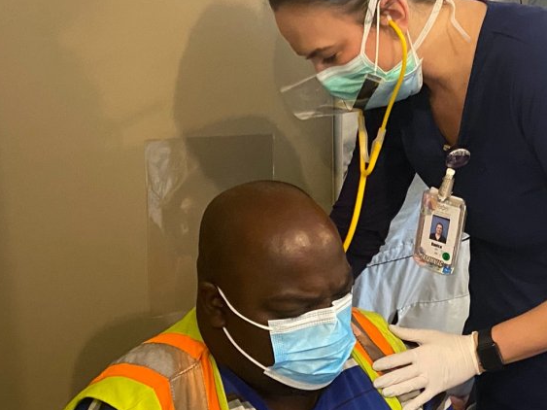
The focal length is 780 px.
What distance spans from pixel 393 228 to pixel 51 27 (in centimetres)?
89

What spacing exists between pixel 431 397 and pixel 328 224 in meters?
0.38

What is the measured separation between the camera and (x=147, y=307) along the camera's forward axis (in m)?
1.73

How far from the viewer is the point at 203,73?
166cm

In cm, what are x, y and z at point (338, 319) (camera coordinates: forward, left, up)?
(120, -10, -18)

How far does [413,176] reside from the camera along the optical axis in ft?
5.36

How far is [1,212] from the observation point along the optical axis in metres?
1.57

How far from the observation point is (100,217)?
1644 millimetres

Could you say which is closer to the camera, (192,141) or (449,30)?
(449,30)

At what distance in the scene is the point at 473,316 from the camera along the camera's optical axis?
150 cm

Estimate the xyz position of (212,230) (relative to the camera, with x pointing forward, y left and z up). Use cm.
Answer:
(125, 9, -4)

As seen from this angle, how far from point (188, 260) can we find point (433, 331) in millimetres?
586

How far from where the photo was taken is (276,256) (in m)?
1.18

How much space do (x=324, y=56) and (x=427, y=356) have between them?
1.77ft

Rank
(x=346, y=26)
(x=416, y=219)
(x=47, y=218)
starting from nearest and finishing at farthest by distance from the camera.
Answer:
(x=346, y=26), (x=47, y=218), (x=416, y=219)

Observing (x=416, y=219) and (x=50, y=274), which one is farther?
(x=416, y=219)

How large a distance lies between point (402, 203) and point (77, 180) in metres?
0.67

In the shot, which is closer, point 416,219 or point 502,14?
point 502,14

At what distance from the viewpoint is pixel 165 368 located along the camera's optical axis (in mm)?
1210

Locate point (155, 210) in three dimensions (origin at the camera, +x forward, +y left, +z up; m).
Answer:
(1.69, 0.24, -0.01)

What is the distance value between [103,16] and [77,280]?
0.53 meters

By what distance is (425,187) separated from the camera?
74.2 inches

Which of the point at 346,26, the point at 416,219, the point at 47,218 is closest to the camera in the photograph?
the point at 346,26
